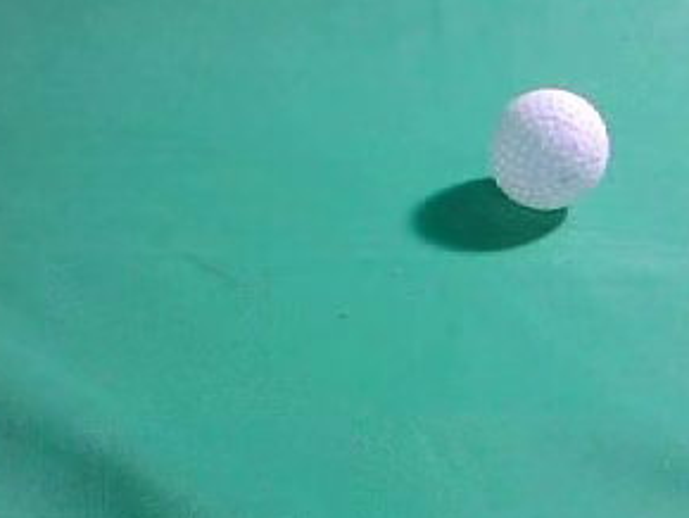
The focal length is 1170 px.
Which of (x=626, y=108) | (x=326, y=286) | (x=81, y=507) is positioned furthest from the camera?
(x=626, y=108)

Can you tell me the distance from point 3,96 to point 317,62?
0.111 meters

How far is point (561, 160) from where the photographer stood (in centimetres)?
34.3

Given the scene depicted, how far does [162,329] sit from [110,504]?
0.204 feet

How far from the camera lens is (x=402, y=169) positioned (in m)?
0.385

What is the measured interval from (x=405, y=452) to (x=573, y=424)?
0.150ft

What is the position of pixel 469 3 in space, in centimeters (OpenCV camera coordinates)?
(4.9, -10.1, 47.2)

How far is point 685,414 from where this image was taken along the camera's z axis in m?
0.305

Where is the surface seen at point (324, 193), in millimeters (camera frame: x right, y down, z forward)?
(-6, -21, 373)

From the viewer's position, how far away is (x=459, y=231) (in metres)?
0.360

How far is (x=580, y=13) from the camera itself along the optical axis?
1.543ft

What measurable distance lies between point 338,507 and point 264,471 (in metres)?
0.021

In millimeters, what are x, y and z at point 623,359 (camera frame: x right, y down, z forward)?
(77, 28, 320)

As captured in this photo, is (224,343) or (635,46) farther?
(635,46)

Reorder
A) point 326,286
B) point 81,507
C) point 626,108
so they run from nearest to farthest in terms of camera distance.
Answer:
point 81,507 → point 326,286 → point 626,108

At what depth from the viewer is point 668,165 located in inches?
15.50

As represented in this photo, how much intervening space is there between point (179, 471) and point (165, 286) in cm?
7.0

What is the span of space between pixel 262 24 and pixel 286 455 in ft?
0.699

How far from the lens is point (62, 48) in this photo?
16.96 inches

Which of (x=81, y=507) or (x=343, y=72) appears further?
(x=343, y=72)

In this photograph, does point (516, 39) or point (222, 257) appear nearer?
point (222, 257)

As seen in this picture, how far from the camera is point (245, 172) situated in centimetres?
37.9

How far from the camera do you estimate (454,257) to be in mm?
350
